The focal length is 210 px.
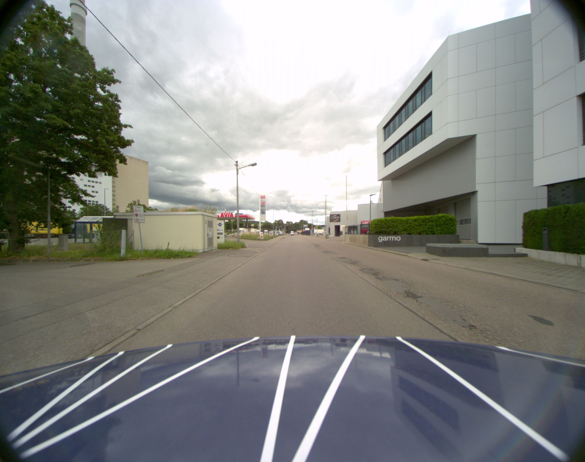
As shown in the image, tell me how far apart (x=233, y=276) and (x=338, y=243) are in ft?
68.7

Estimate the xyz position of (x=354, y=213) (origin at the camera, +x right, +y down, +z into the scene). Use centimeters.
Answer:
(2292, -729, 7785)

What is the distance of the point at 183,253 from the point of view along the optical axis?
1274 centimetres

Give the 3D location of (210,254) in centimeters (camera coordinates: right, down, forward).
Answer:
(-590, 149, 1450)

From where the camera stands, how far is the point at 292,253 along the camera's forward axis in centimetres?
1627

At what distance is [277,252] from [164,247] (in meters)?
8.10

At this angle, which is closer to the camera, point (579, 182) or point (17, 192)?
point (579, 182)

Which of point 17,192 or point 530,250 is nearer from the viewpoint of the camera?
point 530,250

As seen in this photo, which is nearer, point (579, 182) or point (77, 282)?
point (77, 282)

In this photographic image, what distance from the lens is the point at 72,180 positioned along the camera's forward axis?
15.2 meters

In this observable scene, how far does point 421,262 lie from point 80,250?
20950 millimetres

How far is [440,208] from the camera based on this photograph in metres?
24.9

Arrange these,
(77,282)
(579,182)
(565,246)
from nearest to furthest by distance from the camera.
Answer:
(77,282)
(565,246)
(579,182)

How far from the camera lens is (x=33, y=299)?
16.7 feet

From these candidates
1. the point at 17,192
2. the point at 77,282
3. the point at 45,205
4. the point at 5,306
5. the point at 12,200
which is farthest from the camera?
the point at 45,205

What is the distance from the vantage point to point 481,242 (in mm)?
15225

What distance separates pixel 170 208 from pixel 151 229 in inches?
77.3

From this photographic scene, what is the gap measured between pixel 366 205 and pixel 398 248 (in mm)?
45888

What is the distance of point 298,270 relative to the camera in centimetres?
878

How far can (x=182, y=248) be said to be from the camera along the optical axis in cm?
1516

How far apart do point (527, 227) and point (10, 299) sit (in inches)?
741

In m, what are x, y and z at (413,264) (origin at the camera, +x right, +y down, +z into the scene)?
(5.75, 1.48, 9.84)

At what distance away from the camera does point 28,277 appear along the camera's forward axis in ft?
25.2
